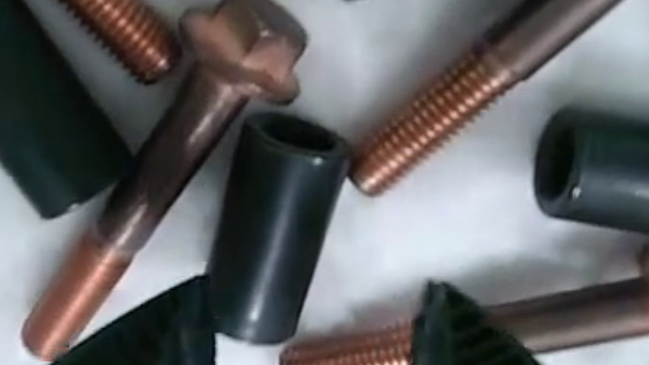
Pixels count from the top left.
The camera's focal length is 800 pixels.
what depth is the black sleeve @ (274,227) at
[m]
0.13 m

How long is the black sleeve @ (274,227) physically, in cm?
4 cm

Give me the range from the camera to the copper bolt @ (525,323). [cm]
14 cm

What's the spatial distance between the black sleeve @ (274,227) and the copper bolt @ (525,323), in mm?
46 mm

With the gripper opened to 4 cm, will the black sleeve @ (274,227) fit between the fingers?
Yes

